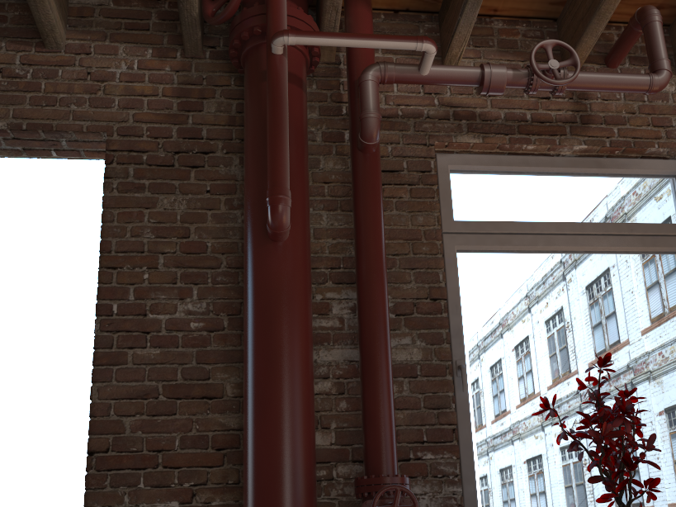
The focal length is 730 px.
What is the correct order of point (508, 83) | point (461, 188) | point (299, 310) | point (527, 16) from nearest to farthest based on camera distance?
point (299, 310), point (508, 83), point (461, 188), point (527, 16)

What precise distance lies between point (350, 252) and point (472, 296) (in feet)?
1.88

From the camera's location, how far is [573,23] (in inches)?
136

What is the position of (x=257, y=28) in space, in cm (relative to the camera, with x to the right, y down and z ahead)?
(-32, -88, 303)

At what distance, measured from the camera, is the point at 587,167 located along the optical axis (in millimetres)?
3447

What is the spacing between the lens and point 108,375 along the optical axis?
279 centimetres

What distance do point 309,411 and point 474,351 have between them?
0.87 meters

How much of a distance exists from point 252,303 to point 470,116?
1420 millimetres

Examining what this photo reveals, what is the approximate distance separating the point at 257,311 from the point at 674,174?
2174 millimetres

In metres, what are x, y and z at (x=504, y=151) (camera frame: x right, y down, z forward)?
(0.77, -0.47, 3.44)

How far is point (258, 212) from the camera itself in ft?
9.16

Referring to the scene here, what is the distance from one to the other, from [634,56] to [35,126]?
9.10ft

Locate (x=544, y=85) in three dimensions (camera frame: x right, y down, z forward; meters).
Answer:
(0.84, -0.68, 3.05)

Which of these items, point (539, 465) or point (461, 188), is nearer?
point (539, 465)

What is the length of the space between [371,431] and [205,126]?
153cm

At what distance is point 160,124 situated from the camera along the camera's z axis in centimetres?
323

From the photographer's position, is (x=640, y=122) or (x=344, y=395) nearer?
(x=344, y=395)

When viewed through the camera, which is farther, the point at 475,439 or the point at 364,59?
the point at 364,59

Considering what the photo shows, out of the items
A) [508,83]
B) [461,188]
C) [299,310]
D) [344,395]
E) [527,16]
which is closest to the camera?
[299,310]

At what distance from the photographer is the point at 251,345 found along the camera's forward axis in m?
2.61

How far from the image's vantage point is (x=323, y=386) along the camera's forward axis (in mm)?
2842

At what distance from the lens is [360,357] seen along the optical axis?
269cm

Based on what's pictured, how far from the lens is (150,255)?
2992mm
